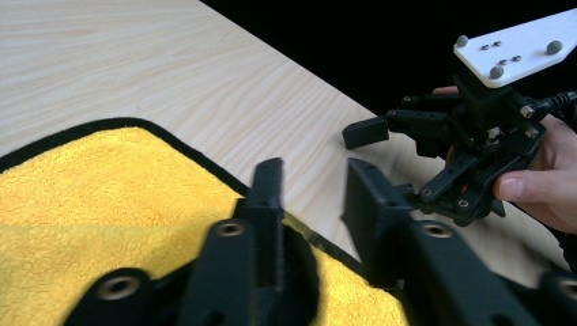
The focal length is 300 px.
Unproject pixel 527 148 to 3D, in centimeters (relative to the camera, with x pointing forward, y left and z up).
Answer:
(19.0, -15.4, 0.9)

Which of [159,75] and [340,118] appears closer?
[159,75]

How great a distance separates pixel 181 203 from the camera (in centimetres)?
17.3

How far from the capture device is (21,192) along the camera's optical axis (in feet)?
0.470

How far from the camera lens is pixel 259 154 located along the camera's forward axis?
0.753 feet

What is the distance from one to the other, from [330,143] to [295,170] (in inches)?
2.36

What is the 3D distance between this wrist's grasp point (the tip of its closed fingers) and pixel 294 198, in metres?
0.101

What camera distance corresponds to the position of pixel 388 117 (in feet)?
0.854

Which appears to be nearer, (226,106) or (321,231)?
(321,231)

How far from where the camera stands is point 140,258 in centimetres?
14.2

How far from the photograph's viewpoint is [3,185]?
142 millimetres

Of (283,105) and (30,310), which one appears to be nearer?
(30,310)

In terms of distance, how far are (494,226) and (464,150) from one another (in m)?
0.125

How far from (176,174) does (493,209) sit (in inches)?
11.92

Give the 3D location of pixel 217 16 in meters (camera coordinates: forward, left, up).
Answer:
(0.369, 0.090, 0.184)

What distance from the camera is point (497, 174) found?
191mm

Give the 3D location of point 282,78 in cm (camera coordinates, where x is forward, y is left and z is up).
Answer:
(32.7, 0.7, 9.4)

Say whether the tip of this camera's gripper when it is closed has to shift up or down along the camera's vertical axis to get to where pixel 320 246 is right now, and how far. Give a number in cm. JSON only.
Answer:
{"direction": "down", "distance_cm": 4.7}

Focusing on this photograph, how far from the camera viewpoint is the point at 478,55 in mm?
193

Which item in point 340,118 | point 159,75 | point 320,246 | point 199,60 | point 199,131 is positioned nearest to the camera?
point 320,246

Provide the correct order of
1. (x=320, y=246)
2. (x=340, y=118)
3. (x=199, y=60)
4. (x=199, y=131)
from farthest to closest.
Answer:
(x=340, y=118), (x=199, y=60), (x=199, y=131), (x=320, y=246)

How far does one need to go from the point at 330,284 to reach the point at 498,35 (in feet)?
0.641

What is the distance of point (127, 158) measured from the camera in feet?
0.584

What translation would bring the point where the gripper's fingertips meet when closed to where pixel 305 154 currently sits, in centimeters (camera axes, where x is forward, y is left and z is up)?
(13.9, -0.5, 1.5)

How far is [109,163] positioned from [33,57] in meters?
0.109

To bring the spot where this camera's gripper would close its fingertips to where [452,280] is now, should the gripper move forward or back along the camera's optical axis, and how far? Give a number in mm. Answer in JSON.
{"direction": "back", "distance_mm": 61}

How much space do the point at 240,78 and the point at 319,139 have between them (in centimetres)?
10.0
